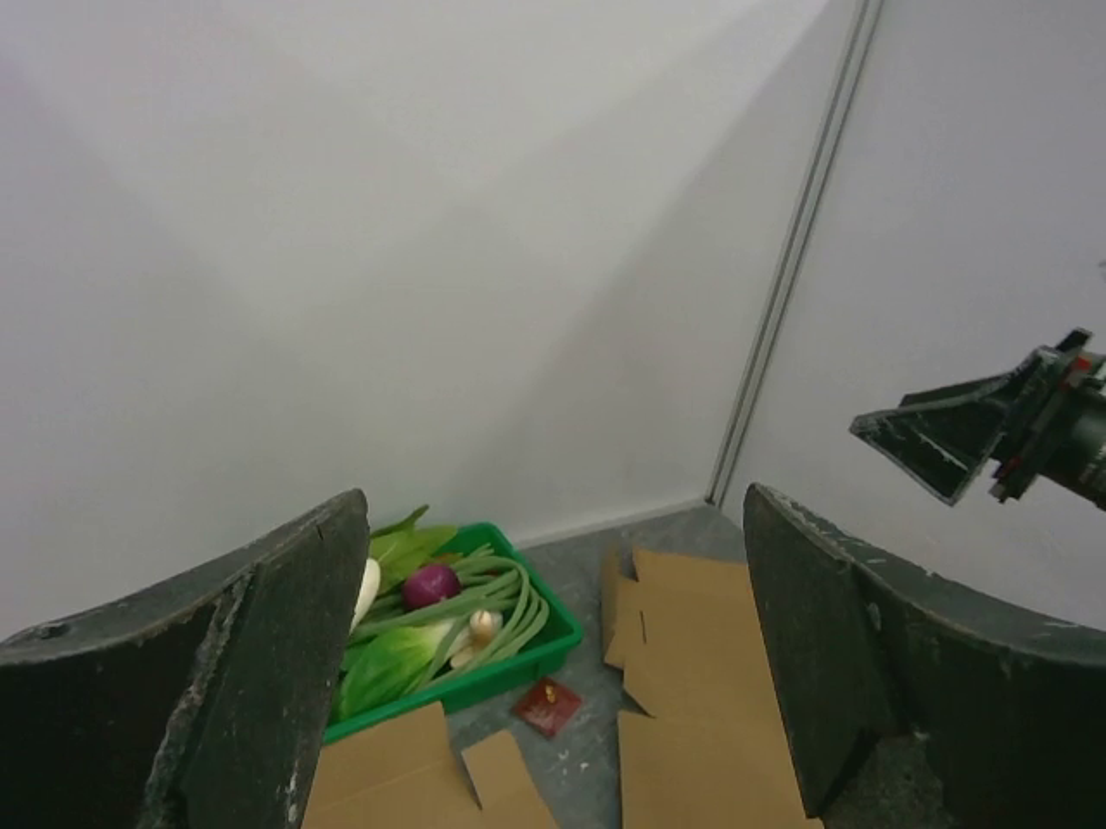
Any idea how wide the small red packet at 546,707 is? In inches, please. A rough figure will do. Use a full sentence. From the image, the width of the small red packet at 546,707 is estimated at 2in.
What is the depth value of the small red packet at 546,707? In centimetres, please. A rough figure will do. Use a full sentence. The small red packet at 546,707 is at a depth of 78cm.
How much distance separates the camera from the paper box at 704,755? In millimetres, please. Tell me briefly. The paper box at 704,755 is at a depth of 761mm.
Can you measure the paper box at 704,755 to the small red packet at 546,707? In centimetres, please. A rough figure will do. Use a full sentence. The direct distance between the paper box at 704,755 and the small red packet at 546,707 works out to 19cm.
